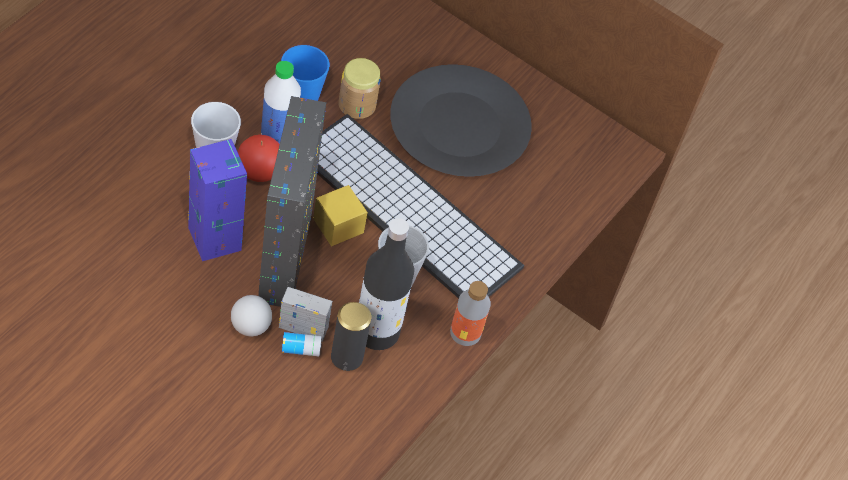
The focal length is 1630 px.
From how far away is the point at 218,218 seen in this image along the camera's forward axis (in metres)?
2.636

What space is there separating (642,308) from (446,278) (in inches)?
36.72

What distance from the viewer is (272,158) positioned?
2.779m

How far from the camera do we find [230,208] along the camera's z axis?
2.627 meters

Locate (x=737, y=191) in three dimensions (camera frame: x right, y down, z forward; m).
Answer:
(0.730, -0.113, 3.791)

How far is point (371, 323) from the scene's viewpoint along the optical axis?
260.8cm

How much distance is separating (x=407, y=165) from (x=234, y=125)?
31.3 cm

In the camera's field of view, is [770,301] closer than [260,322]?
No

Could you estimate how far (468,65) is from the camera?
3.046m

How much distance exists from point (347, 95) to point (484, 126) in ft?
0.857

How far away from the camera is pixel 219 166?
256.5cm

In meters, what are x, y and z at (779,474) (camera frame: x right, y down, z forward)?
(0.738, 0.487, 3.376)

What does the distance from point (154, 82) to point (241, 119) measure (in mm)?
174

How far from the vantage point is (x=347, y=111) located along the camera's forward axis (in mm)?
2923

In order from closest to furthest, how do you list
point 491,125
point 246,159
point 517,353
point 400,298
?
point 400,298, point 246,159, point 491,125, point 517,353

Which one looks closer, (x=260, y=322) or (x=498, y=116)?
(x=260, y=322)

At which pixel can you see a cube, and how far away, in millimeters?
(340, 215), 2733 millimeters

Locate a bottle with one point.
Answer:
[278, 99]

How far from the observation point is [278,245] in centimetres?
254.6
